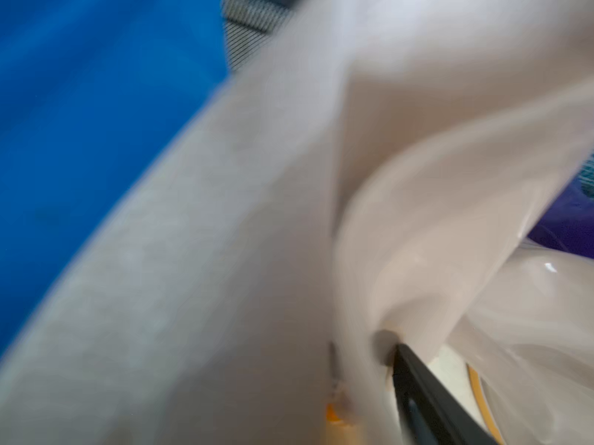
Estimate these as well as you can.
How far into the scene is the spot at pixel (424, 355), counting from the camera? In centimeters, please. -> 14.5
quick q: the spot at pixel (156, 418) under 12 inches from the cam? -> yes
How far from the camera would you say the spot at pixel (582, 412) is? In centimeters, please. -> 16.0
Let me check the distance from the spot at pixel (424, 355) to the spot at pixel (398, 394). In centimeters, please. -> 6.6
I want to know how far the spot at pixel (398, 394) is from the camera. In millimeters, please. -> 93
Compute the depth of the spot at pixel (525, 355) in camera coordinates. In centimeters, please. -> 18.2
